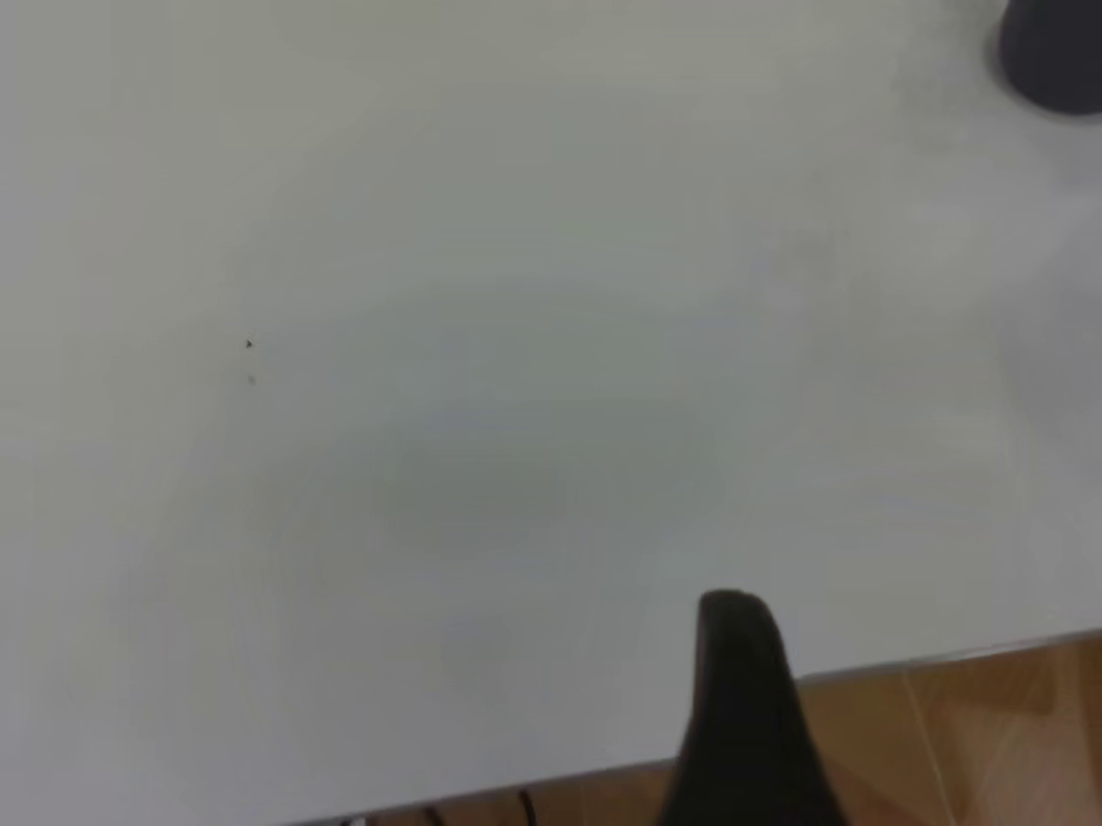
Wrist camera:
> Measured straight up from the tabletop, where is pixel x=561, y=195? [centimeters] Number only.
0.0
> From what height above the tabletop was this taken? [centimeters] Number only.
47.3
